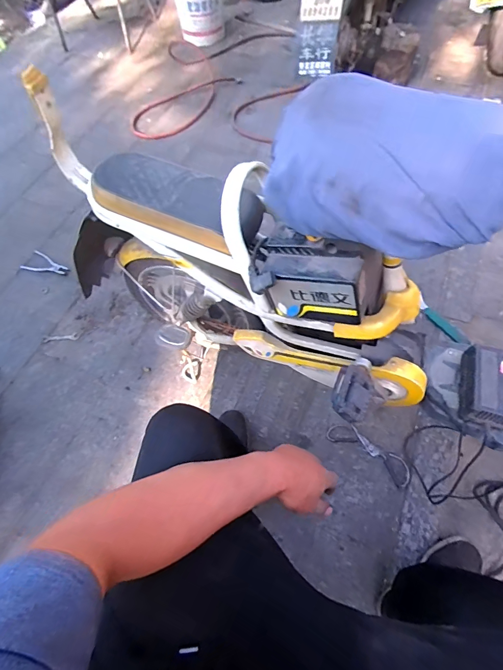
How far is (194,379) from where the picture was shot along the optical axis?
1.126 metres

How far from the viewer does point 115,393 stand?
1130mm

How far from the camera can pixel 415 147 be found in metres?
0.369

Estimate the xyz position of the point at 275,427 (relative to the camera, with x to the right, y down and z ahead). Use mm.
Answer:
(69, 270, 1051)

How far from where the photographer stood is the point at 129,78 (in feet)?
7.401

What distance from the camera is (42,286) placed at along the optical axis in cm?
137.3

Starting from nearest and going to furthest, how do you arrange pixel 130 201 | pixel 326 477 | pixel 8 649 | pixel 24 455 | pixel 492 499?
pixel 8 649
pixel 326 477
pixel 130 201
pixel 492 499
pixel 24 455

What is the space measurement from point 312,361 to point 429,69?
212.9 cm

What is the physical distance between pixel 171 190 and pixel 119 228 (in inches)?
4.67

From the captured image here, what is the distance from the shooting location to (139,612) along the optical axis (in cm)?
44.2

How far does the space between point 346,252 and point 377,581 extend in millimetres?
800

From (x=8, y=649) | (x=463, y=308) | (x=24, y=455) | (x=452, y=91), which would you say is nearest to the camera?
(x=8, y=649)

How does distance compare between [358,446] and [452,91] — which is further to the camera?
[452,91]

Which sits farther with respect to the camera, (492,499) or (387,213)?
(492,499)

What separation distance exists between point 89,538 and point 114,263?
710mm

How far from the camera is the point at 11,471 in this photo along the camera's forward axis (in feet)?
3.379

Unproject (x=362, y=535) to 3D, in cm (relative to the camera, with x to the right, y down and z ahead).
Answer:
(28.1, 50.5, 90.8)

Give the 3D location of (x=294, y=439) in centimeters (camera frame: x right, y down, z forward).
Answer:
(12.2, 30.1, 103.4)

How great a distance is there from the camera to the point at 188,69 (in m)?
2.055

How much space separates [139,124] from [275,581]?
83.61 inches

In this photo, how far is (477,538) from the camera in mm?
902

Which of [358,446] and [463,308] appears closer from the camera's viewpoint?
[358,446]

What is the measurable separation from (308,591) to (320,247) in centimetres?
47.0
